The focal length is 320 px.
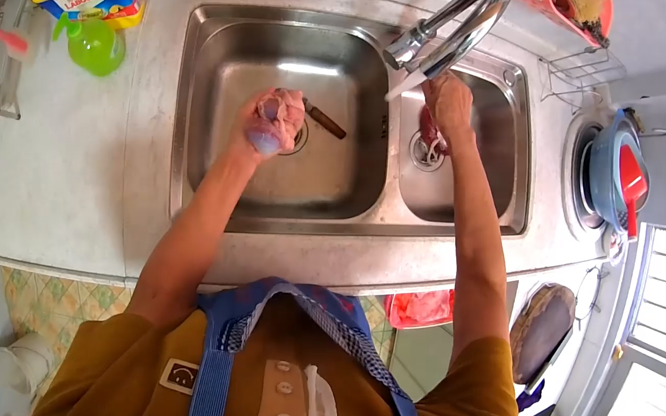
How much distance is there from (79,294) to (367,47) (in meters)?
1.577

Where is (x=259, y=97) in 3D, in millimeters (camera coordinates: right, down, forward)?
(-98, -151, 403)

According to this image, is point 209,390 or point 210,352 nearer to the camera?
point 209,390

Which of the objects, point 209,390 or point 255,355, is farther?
point 255,355

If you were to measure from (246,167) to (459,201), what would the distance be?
278 mm

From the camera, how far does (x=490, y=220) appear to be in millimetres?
361

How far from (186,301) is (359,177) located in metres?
0.489

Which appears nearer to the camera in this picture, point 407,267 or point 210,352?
point 210,352

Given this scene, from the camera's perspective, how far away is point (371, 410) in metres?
0.201

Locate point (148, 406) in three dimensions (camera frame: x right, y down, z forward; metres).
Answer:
(-0.120, 0.136, 0.153)

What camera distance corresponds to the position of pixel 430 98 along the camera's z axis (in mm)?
428

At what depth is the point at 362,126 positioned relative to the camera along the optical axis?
69.3cm

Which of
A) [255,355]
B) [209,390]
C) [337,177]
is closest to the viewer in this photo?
[209,390]

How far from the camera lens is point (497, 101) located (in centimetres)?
78.6

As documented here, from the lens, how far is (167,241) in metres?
0.338

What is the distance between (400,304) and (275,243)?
1.335 feet

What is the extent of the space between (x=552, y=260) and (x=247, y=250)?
75.1cm

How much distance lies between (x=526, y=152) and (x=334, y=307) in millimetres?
608

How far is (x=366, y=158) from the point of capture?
70.1cm

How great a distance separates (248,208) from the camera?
727mm

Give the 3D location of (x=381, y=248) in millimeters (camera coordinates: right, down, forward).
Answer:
(86, 71, 547)

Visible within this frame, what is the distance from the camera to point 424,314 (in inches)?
29.20

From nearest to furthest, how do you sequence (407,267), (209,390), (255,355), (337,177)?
(209,390), (255,355), (407,267), (337,177)
